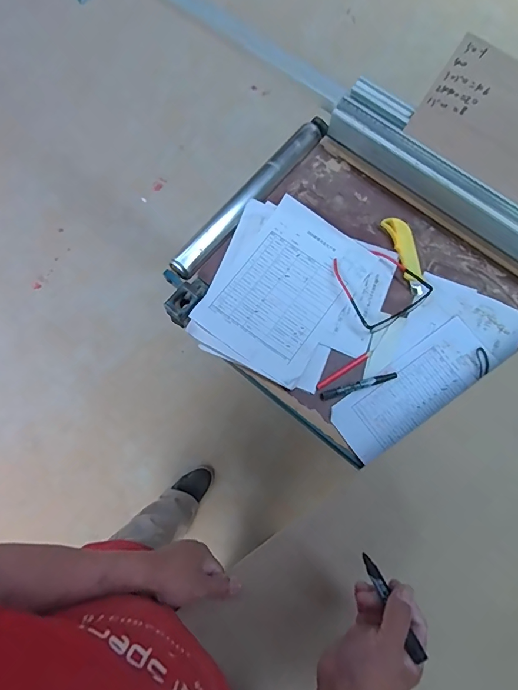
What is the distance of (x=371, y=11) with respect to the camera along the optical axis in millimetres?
2130

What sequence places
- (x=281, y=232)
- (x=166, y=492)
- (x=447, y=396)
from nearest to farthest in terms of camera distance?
1. (x=447, y=396)
2. (x=281, y=232)
3. (x=166, y=492)

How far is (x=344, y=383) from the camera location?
703mm

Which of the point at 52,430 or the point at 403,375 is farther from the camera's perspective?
the point at 52,430

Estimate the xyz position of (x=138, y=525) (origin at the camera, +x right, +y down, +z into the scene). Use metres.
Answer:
(-0.293, 0.437, 1.004)

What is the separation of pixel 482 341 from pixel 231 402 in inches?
38.02

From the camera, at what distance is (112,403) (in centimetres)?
157.1

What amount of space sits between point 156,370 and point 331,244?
1025 mm

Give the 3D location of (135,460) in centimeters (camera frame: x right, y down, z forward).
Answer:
(-44.5, 41.9, 149.9)

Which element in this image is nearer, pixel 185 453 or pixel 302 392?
pixel 302 392

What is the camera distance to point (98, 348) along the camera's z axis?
1647 millimetres

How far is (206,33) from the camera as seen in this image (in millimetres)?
2005

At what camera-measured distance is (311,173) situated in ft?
2.686

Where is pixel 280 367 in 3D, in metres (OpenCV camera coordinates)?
(0.036, 0.038, 0.695)

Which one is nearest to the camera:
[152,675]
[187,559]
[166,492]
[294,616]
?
[152,675]

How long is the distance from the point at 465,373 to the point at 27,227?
182.2 centimetres

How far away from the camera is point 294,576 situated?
664 mm

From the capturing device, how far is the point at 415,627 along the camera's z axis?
46.0cm

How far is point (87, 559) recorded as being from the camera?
0.490m

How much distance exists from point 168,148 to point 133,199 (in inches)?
11.50

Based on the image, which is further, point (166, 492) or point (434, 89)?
point (166, 492)

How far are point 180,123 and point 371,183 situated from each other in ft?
4.772

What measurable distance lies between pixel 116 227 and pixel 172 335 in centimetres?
56.2
